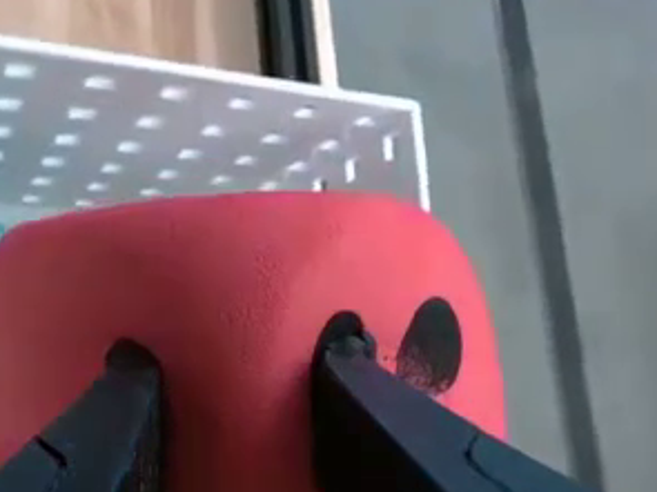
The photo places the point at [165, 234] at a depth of 10.0 centimetres.
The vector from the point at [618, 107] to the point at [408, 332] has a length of 202.4 centimetres.
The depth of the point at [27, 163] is 22.4 centimetres.
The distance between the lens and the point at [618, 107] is 198.8 centimetres.
